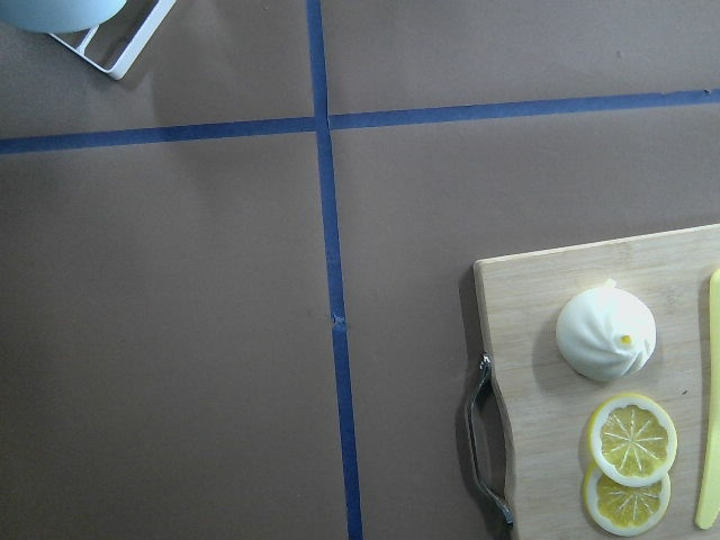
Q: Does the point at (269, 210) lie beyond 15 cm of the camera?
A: yes
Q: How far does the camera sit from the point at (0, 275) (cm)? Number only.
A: 34.7
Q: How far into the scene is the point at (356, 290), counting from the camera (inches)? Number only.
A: 14.0
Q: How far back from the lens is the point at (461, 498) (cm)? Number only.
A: 36.0
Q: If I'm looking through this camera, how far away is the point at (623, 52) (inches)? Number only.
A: 14.1
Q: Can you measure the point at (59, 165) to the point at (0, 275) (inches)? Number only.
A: 3.2
